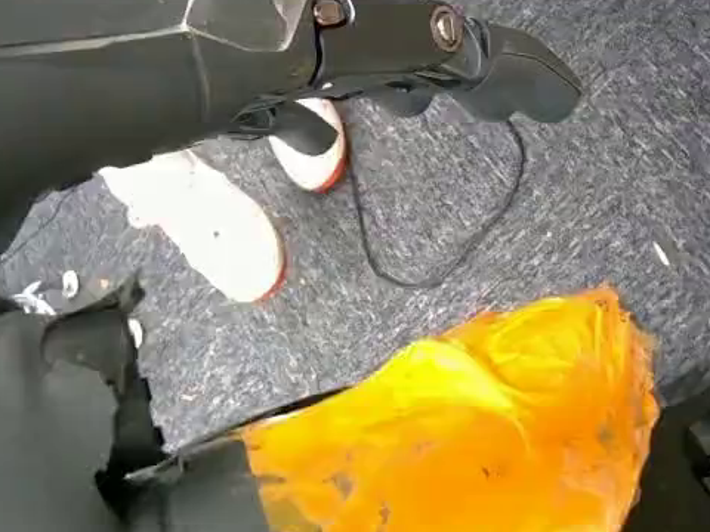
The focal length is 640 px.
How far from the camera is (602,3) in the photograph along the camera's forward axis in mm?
609

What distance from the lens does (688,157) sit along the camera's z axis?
551 mm

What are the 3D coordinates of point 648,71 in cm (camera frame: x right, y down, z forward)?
(27.9, -18.5, 57.7)

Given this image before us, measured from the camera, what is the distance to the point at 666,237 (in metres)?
0.558

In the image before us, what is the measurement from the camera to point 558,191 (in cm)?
62.1

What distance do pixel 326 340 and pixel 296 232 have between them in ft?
0.472

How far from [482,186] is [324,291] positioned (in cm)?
23.8

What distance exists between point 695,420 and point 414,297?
53.4 centimetres

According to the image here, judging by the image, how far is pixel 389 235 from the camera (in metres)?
0.735

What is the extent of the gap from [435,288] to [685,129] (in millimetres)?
297

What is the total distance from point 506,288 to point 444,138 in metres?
0.185

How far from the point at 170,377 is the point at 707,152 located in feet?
2.455

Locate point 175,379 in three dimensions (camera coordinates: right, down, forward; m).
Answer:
(-0.253, 0.162, 0.930)

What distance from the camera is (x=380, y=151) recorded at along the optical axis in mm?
752

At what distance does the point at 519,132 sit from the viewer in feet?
2.131

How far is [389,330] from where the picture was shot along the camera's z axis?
0.727 m

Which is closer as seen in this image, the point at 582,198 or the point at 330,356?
the point at 582,198

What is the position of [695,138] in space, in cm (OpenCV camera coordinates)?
(31.0, -11.7, 54.7)

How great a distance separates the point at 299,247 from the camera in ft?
2.668

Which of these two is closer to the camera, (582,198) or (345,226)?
(582,198)
